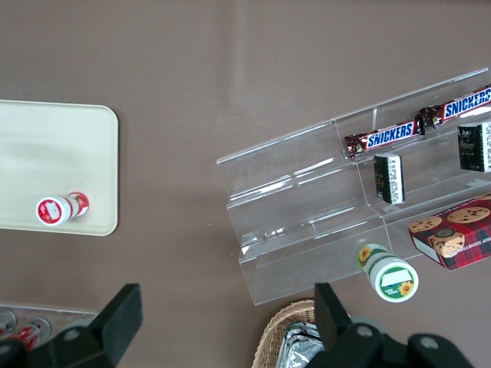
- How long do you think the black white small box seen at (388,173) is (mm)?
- around 77 millimeters
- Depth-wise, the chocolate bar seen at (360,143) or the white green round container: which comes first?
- the white green round container
